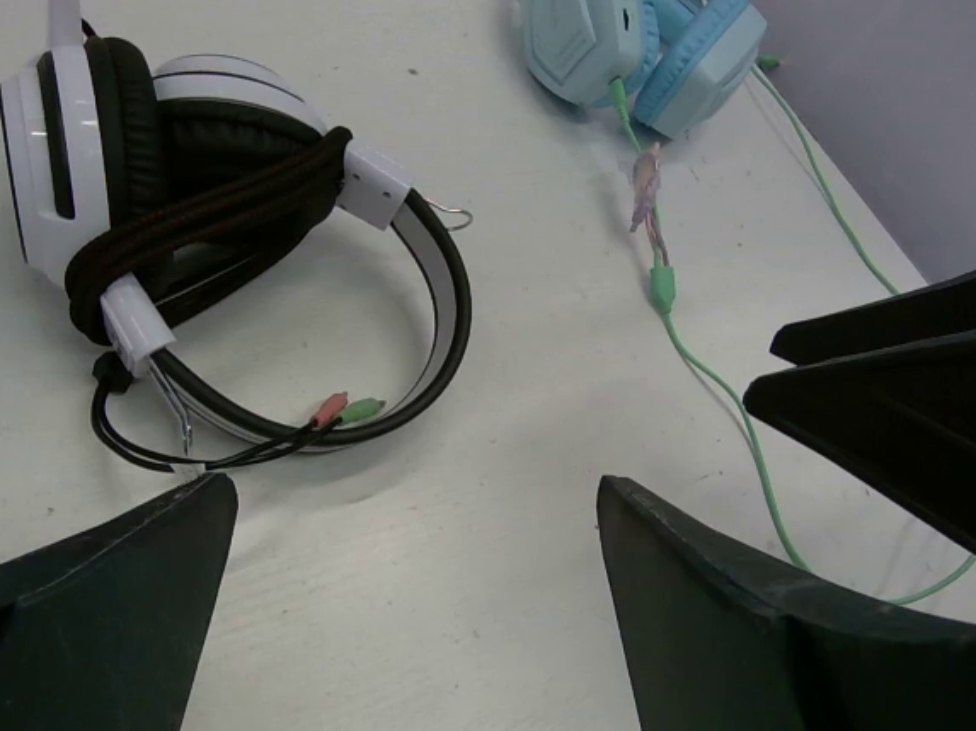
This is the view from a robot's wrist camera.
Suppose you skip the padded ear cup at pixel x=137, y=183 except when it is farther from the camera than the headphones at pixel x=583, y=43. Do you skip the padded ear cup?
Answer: Yes.
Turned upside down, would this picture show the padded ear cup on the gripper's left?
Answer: No.
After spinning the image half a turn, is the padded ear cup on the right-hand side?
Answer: Yes.
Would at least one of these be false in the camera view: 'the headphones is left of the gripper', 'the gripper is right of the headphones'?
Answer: Yes.
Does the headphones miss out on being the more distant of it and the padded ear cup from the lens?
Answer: No.
